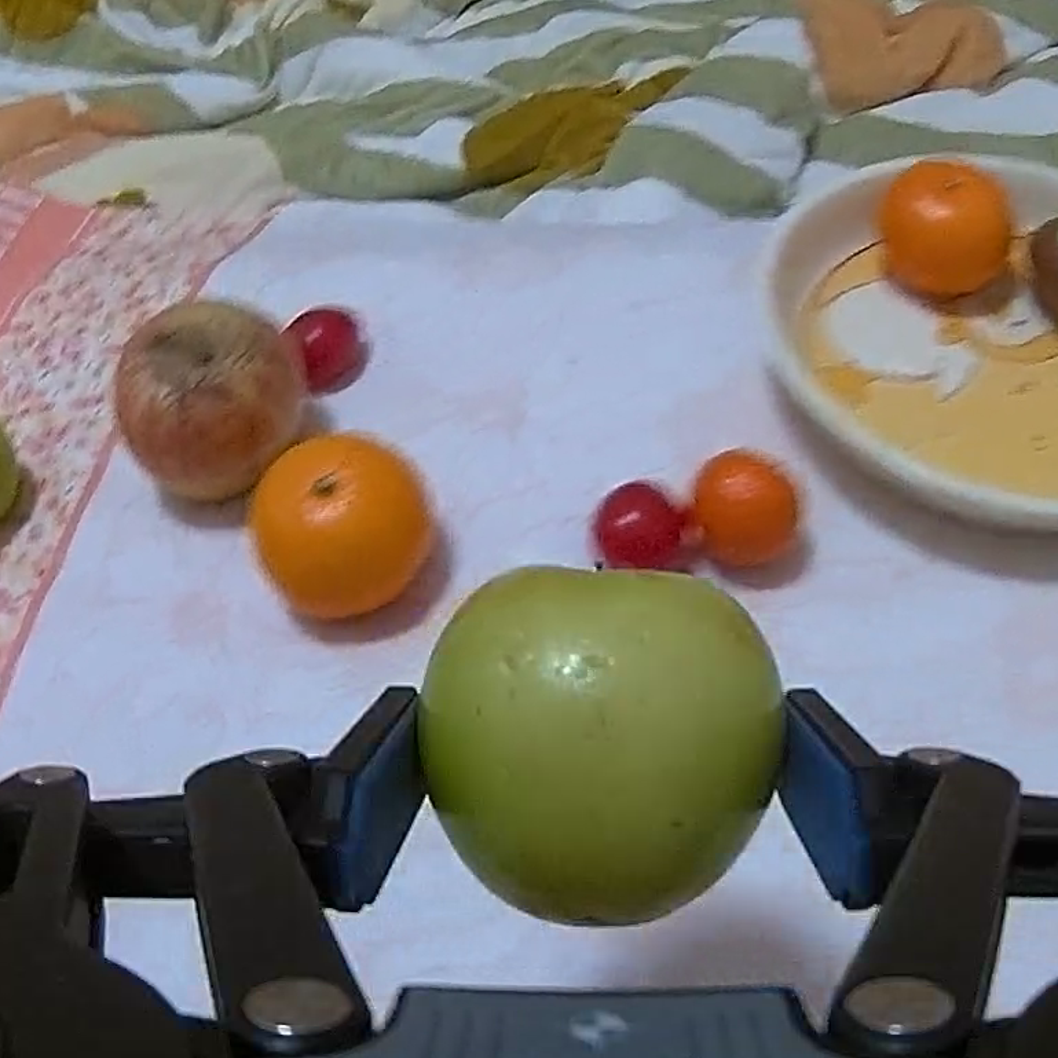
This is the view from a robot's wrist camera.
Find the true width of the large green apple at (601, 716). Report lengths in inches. around 1.8 in
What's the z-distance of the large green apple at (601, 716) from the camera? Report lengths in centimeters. around 11.5 cm
